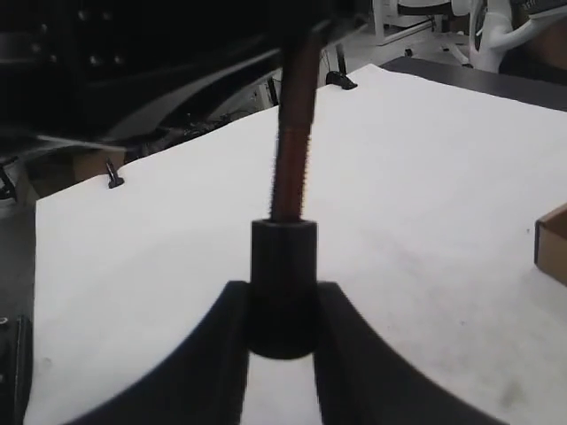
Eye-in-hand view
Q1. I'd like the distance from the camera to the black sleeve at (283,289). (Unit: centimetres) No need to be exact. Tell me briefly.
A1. Looks like 11 cm.

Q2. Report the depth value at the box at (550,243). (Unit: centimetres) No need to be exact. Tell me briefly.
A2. About 30 cm from the camera.

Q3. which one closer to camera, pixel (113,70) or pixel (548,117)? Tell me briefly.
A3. It's pixel (113,70).

